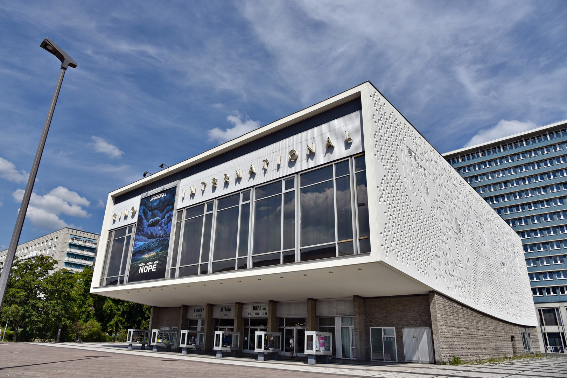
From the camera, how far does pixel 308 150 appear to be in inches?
825

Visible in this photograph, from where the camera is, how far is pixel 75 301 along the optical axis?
41.8 meters

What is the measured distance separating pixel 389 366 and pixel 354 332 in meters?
4.72

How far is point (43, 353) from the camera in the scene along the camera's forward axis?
67.7 feet

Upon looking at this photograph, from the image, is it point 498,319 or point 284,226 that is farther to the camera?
point 498,319

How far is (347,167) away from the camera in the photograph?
19.3m

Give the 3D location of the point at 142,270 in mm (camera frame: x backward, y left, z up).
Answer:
(-28312, 10678, -6210)

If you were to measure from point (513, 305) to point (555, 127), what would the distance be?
4754 centimetres

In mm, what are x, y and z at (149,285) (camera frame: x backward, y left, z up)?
(-27250, 9817, -7078)

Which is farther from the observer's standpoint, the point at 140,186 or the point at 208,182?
the point at 140,186

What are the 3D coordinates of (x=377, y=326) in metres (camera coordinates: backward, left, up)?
(-22.38, -5.66, -8.25)

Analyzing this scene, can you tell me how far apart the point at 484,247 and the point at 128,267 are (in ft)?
100.0

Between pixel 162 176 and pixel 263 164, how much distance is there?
11171 millimetres

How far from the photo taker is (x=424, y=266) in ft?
66.9

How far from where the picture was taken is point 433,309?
811 inches

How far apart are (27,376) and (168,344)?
2180 centimetres

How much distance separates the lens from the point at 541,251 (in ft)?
221

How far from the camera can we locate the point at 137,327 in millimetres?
53406

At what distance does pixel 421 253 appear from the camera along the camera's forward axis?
67.3ft

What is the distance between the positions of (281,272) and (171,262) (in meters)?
10.7

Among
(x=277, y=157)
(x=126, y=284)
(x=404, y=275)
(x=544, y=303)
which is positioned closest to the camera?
(x=404, y=275)

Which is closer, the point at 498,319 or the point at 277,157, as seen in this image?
the point at 277,157

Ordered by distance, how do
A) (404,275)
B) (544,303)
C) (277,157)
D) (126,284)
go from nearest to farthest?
(404,275) < (277,157) < (126,284) < (544,303)
